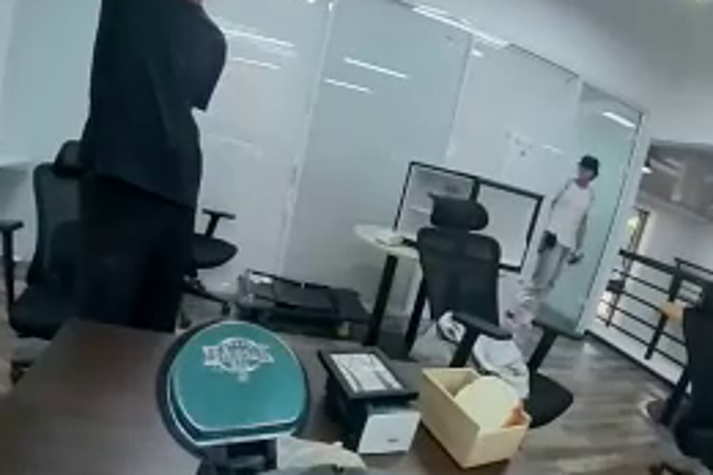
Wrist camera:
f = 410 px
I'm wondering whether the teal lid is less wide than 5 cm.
Nope.

